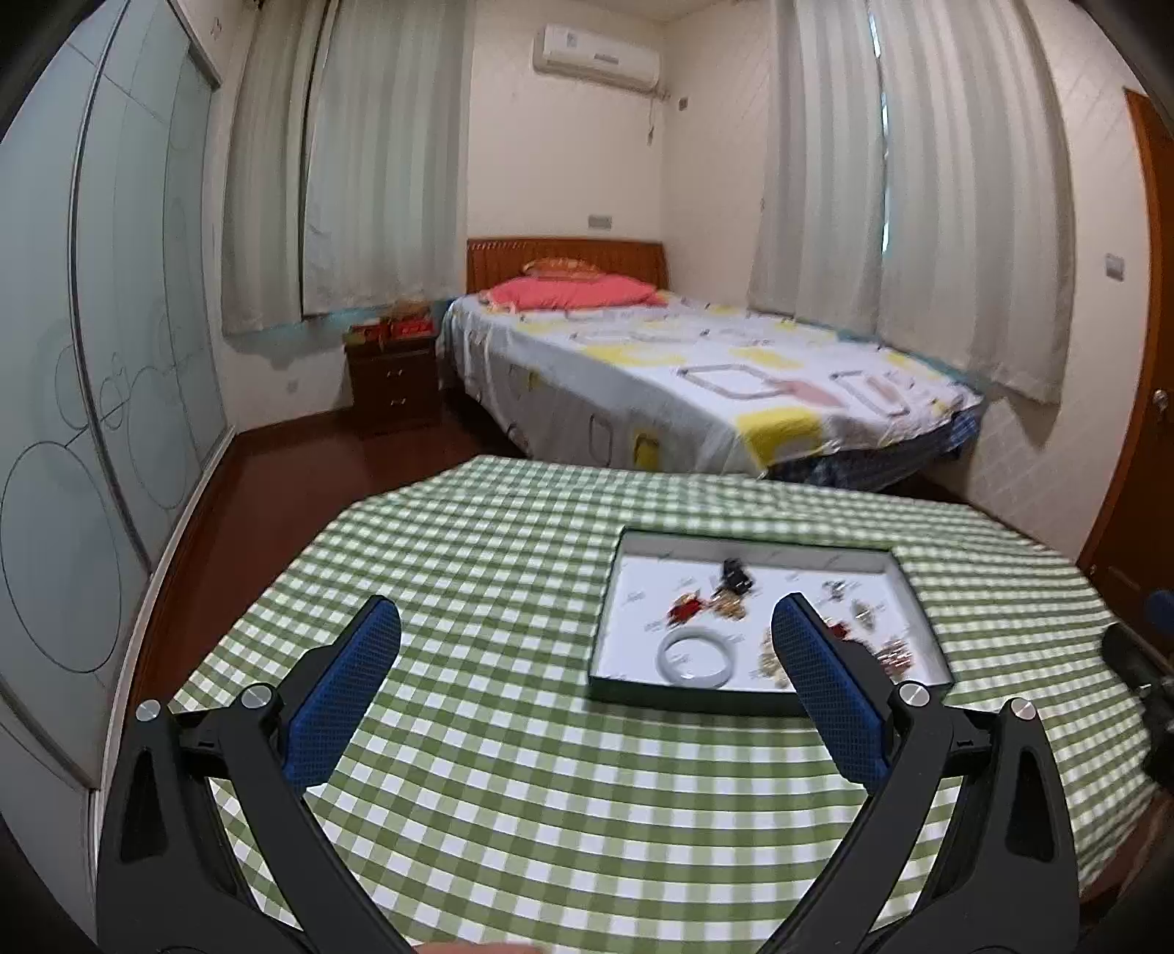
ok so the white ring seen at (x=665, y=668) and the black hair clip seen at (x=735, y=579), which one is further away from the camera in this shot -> black hair clip
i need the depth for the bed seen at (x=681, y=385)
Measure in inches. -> 33.9
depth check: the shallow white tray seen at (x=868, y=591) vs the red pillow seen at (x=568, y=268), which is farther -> red pillow
